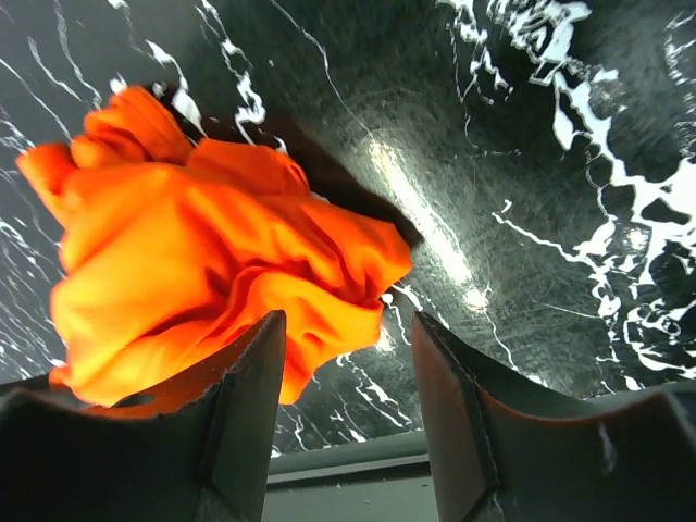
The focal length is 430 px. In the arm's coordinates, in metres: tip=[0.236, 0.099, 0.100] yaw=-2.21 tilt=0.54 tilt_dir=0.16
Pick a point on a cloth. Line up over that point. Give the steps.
Cloth: pixel (189, 239)
Spot straight below the gripper: (416, 227)
Error right in the image ≈ -0.084 m
Error up in the image ≈ 0.009 m, after correcting for the viewing angle (in raw pixels, the point is below the landing spot)
Image right, in the arm's axes = (cos(yaw), sin(yaw)) = (cos(-2.21), sin(-2.21)) = (-0.597, -0.803)
Image up, in the arm's axes = (-sin(yaw), cos(yaw)) = (0.803, -0.597)
Move = error right × image right + error up × image up = -0.084 × (-0.597, -0.803) + 0.009 × (0.803, -0.597) = (0.057, 0.062) m
Target = tip + move = (0.236, 0.099) + (0.057, 0.062) = (0.293, 0.161) m
Length of the move = √(0.057² + 0.062²) = 0.084 m
Lined up before moving (within 0.02 m)? 0.084 ≥ 0.02, so no
